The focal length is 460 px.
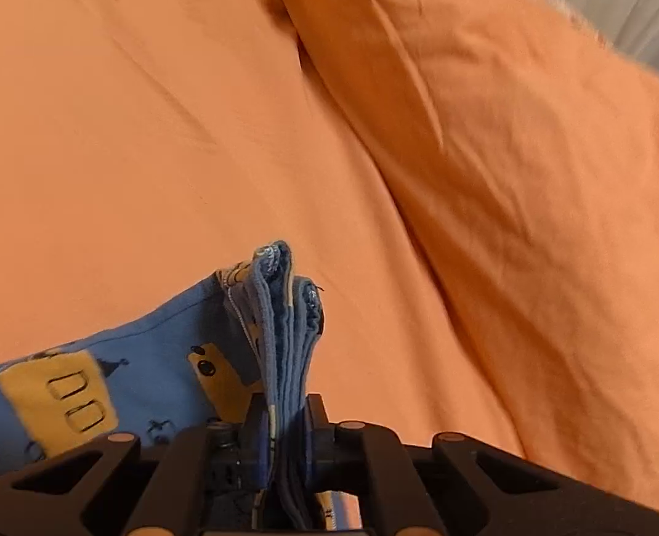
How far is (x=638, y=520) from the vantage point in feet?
0.182

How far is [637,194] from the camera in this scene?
0.319 m

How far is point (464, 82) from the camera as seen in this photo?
0.961 feet

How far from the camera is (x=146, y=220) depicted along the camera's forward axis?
240 mm

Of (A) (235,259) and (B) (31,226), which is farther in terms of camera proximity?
(A) (235,259)

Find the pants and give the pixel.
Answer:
[46, 399]

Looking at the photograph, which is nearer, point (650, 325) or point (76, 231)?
point (76, 231)

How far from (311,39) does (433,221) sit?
20.8 centimetres

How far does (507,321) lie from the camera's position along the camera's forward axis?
30.5 centimetres

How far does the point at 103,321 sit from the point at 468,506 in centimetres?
19.0

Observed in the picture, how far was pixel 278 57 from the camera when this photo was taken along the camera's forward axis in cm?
36.8

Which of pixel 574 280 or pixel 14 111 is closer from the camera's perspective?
pixel 14 111

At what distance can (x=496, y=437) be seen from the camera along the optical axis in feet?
0.946

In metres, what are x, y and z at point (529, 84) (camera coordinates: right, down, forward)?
(0.147, -0.133, 0.291)

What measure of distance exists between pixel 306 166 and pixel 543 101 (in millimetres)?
180

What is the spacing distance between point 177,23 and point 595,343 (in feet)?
1.340

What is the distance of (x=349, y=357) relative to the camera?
0.868 ft

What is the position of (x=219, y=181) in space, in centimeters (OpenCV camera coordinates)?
(-6.8, -5.5, 27.8)
